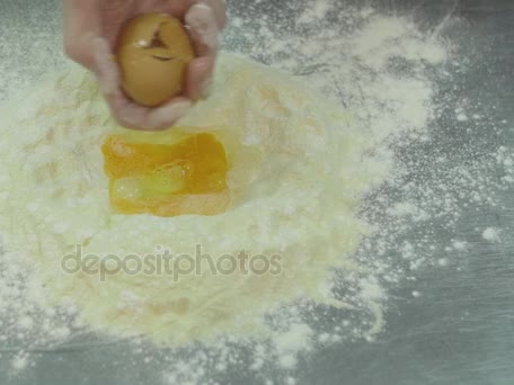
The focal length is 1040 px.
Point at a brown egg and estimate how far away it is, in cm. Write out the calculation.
Pixel: (153, 57)
Opposite edges: (149, 106), (158, 14)
Apparent size = √((158 − 149)² + (106 − 14)²) = 92 px
True size ≈ 5.4 cm
Distance = focal length × true size ÷ apparent size = 1040 × 5.4 ÷ 92 = 61.0 cm
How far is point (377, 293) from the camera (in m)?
0.594
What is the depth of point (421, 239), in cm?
61.9
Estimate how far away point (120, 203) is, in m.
0.640
